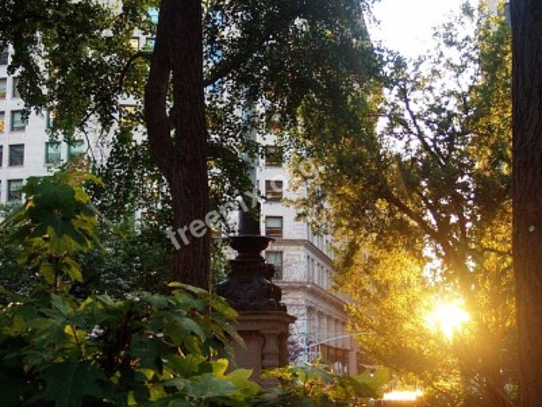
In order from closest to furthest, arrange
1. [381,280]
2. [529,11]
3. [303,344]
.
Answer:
[529,11] → [381,280] → [303,344]

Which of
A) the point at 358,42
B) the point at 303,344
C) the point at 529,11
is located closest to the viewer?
the point at 529,11

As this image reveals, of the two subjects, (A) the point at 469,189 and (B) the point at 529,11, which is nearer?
(B) the point at 529,11

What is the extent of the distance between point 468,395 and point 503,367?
156 cm

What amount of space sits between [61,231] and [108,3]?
18498 mm

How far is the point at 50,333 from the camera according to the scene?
2.77 metres

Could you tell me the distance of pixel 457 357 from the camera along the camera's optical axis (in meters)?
25.7

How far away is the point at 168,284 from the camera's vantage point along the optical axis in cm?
341

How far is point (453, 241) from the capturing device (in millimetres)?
24824

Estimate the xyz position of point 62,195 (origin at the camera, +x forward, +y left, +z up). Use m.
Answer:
(3.26, 0.78, 0.03)

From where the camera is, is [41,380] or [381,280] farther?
[381,280]

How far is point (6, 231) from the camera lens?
11.1 ft

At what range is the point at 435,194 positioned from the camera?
24.3 meters

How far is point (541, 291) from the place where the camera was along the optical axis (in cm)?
501

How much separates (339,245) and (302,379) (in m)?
25.7

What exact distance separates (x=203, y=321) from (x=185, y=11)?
32.3 feet

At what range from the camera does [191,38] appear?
12.5 metres

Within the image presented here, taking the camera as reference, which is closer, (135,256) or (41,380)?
(41,380)

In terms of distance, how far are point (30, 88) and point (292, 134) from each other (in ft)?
18.3

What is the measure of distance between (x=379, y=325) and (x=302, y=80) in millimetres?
14528

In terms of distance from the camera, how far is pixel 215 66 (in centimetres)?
1686

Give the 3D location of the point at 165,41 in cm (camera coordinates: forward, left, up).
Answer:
(1410, 169, 259)

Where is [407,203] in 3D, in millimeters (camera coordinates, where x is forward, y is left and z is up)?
(25269, -3977, -9)
